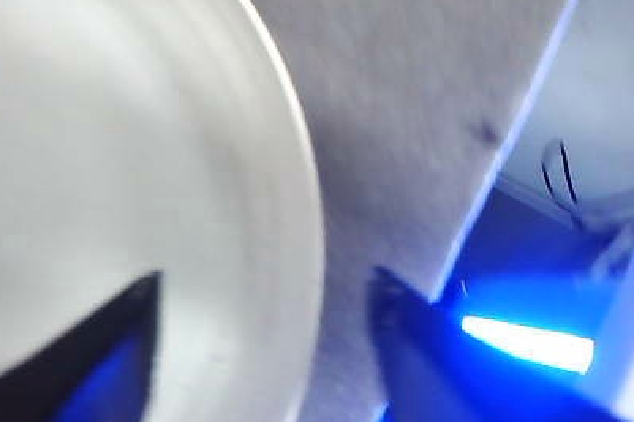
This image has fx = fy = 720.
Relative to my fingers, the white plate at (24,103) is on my left.
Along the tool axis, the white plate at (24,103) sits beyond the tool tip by 0.066m.
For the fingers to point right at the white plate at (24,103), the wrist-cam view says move up.
